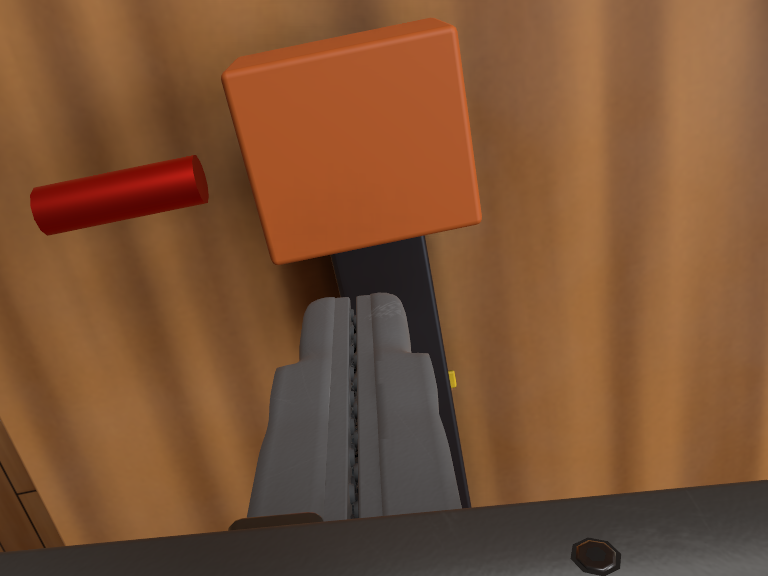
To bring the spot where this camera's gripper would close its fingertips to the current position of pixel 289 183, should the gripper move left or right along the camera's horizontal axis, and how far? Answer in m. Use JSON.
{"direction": "left", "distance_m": 0.019}

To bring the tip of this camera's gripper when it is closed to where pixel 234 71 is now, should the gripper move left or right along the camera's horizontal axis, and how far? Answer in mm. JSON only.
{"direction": "left", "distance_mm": 32}

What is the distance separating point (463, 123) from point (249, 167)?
59 mm

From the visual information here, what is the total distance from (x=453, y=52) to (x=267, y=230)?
0.069m

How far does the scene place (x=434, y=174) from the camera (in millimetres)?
191

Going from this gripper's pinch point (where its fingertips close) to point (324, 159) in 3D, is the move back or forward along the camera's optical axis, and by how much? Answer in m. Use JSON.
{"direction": "forward", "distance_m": 0.024}

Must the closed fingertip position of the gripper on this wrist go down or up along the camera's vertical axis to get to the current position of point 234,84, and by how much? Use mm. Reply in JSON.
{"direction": "up", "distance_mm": 63}

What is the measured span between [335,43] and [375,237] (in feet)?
0.177

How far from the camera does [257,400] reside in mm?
296

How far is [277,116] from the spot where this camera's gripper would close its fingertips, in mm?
62

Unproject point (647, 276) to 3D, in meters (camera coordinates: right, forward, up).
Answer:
(0.109, 0.287, 0.005)

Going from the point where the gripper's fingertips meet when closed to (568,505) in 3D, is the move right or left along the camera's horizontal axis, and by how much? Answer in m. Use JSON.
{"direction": "right", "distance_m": 0.026}

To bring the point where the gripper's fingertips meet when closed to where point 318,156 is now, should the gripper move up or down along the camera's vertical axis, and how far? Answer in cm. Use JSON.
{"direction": "up", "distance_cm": 4.6}

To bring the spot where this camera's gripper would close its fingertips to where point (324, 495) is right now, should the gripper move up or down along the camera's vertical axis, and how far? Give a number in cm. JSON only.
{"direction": "down", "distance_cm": 1.9}

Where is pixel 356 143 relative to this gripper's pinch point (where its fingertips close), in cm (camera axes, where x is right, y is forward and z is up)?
(-0.1, 2.3, 4.9)

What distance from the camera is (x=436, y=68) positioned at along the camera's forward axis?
0.589ft

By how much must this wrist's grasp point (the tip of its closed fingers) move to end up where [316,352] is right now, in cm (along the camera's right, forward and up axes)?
(-0.7, -2.8, -0.2)

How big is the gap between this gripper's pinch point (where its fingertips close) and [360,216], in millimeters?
44

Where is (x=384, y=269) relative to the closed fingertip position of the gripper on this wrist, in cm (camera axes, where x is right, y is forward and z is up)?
(0.7, 9.0, 1.7)

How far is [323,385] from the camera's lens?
0.405 ft
